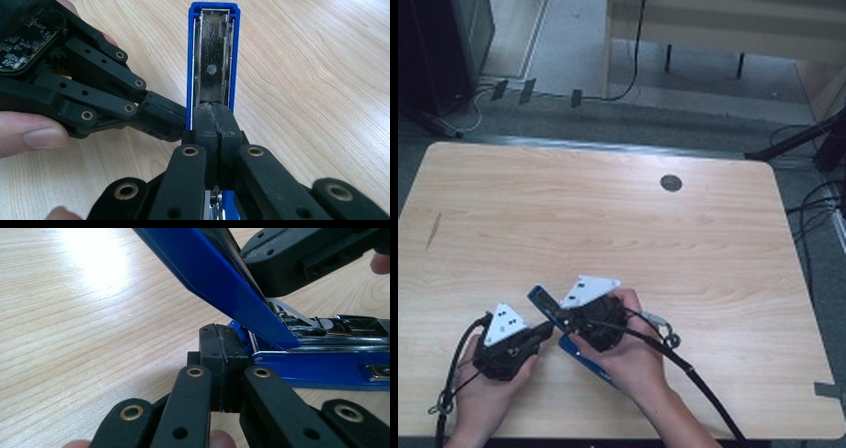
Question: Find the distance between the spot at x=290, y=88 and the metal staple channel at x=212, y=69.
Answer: around 12.6cm

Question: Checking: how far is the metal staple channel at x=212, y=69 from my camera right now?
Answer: around 9.6cm

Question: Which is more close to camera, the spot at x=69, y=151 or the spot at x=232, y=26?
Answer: the spot at x=232, y=26

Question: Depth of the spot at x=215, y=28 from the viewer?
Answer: around 9.1cm

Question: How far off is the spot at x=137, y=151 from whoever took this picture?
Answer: around 16.1cm

